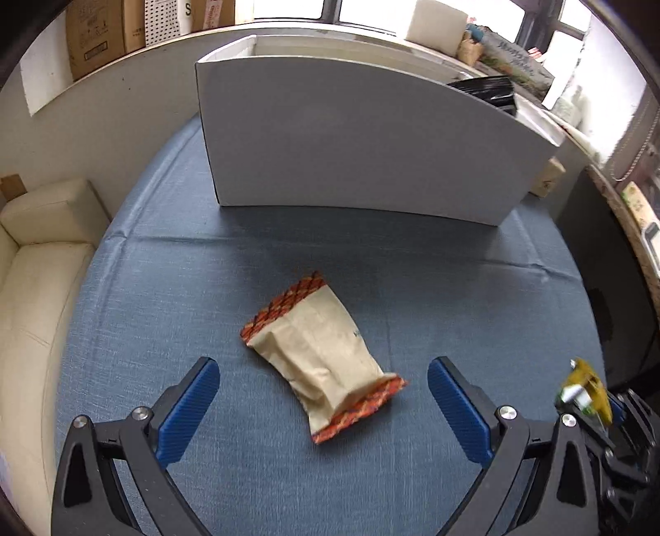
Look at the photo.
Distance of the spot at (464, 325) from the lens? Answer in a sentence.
The depth of the spot at (464, 325) is 16.6 centimetres.
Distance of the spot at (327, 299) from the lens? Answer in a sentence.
The depth of the spot at (327, 299) is 14.7 centimetres.
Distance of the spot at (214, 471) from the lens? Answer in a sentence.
The depth of the spot at (214, 471) is 10.1 centimetres.
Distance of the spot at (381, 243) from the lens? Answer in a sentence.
The depth of the spot at (381, 243) is 19.1 centimetres.
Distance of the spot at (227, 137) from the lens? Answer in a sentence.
The depth of the spot at (227, 137) is 13.5 centimetres.
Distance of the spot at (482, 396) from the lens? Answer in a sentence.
The depth of the spot at (482, 396) is 7.5 centimetres.
